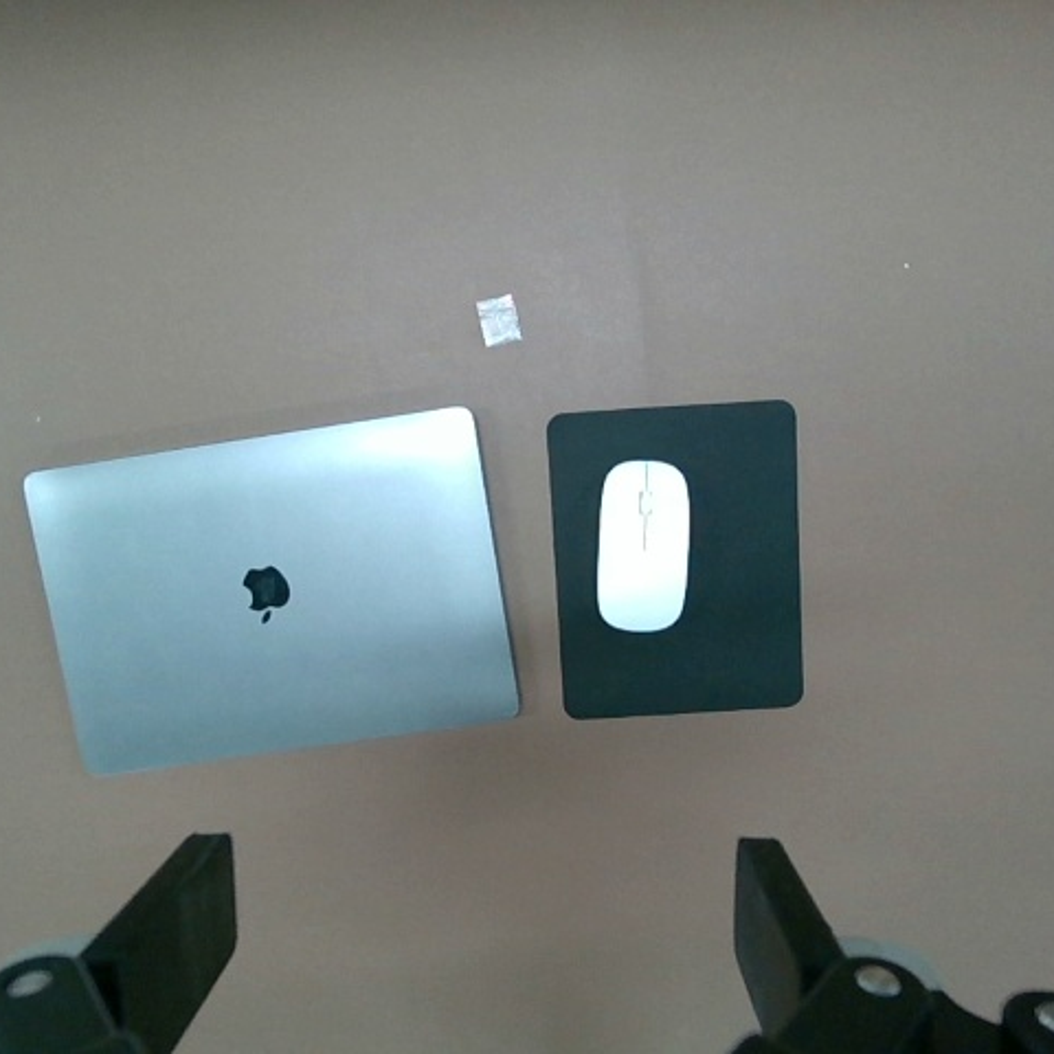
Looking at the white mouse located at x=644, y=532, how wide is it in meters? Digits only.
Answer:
0.060
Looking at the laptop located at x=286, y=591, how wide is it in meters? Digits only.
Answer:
0.208
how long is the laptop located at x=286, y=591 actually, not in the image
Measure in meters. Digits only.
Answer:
0.301
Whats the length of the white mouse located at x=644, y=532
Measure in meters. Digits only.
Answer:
0.113
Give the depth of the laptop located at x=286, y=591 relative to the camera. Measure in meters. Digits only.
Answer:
0.563
